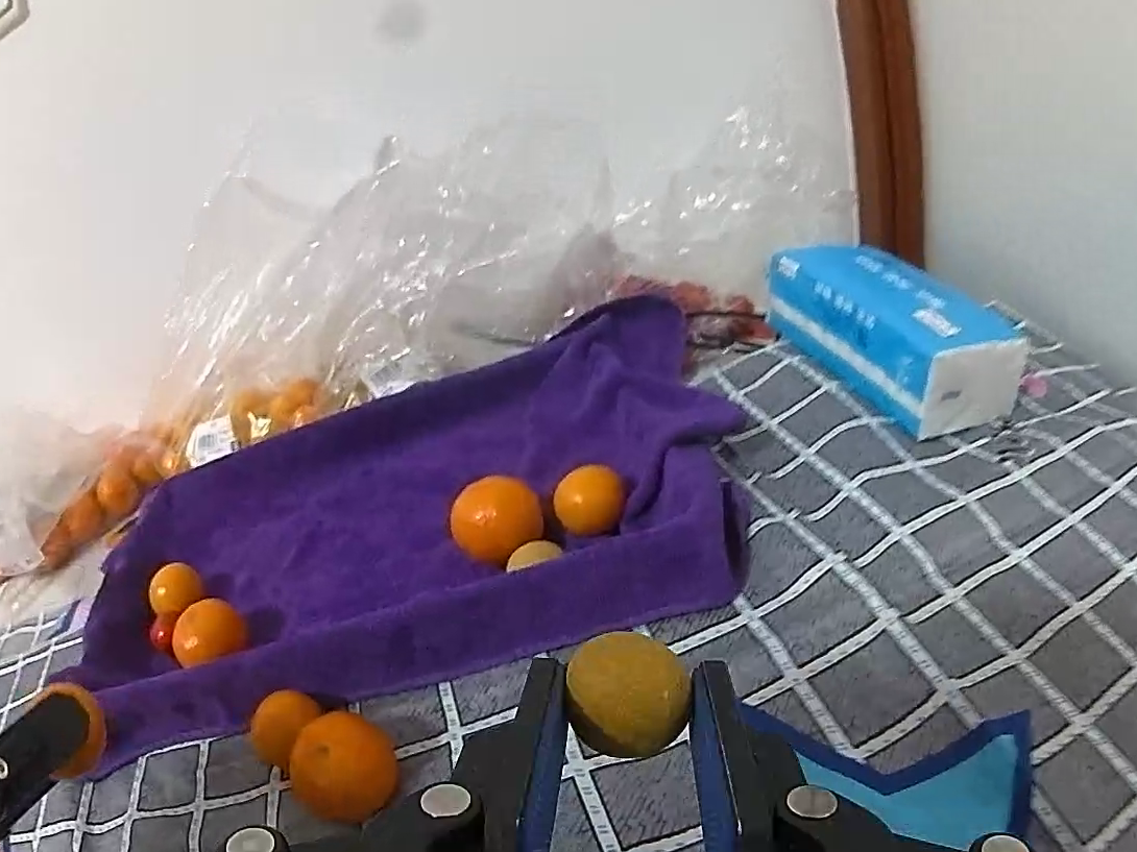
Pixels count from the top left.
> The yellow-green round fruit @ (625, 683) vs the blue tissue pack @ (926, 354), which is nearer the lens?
the yellow-green round fruit
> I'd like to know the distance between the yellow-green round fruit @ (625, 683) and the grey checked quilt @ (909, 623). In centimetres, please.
roughly 16 cm
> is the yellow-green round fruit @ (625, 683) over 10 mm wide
yep
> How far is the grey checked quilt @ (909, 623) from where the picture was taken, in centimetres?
roughly 23 cm
